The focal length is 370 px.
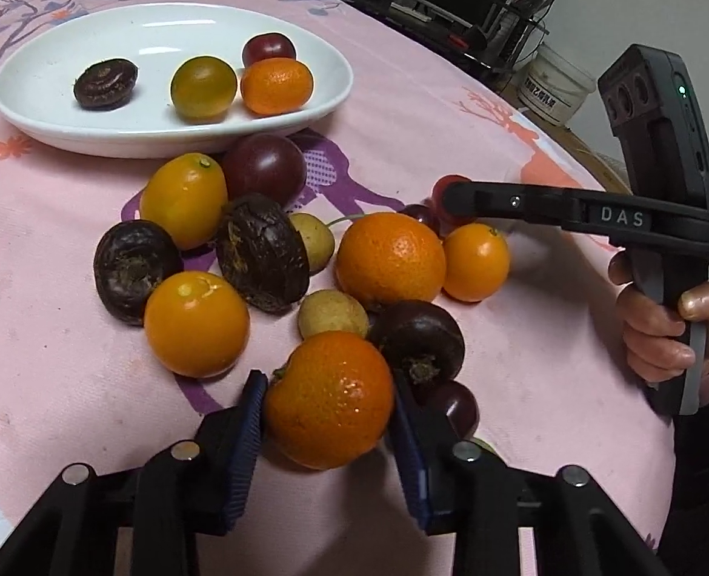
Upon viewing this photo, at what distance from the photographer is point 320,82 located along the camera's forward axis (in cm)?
24.8

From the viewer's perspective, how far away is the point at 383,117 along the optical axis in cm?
27.5

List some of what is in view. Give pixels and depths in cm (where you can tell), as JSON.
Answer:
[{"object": "dark water chestnut", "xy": [106, 83]}, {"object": "red plum", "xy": [269, 50], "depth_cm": 21.7}, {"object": "white oval plate", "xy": [45, 125], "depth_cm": 11.0}, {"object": "tangerine", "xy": [277, 86], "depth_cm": 18.8}, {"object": "yellow-green fruit", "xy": [204, 88], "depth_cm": 16.8}]

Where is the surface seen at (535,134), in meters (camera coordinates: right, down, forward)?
(0.225, -0.186, 0.391)

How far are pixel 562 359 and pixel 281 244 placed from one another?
16.9cm

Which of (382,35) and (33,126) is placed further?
(382,35)

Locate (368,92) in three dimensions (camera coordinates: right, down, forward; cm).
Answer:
(1.4, -16.9, 29.3)

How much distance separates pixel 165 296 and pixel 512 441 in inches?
5.96

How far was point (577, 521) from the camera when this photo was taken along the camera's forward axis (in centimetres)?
5.2

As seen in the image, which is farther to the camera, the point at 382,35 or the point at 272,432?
the point at 382,35

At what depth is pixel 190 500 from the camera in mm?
61

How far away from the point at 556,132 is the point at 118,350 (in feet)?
4.721

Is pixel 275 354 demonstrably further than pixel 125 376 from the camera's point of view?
Yes

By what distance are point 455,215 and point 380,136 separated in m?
0.106

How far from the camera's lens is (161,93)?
19.6 cm

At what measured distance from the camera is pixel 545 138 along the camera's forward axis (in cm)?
40.1

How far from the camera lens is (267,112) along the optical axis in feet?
0.653

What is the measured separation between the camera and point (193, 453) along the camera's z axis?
71 mm
